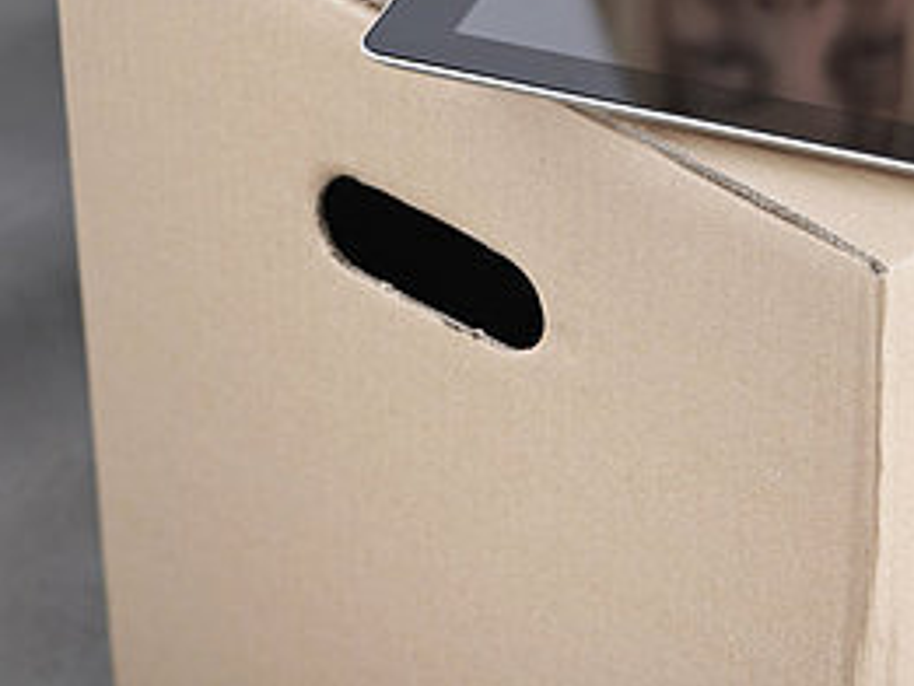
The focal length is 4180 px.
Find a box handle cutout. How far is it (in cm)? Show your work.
Location: (432, 264)
Edge pixels: (323, 197), (544, 327)
Size in pixels = √((544 − 323)² + (327 − 197)²) = 256 px
True size ≈ 7.1 cm
Depth = focal length × true size / size in pixels = 4180 × 7.1 / 256 = 115.9 cm
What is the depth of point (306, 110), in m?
1.098
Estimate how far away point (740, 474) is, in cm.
104.0
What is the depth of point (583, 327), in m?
1.061
